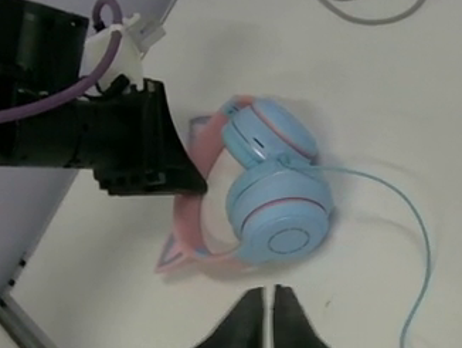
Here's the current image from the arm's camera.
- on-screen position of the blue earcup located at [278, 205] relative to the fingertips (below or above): above
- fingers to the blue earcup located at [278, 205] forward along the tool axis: 207 millimeters
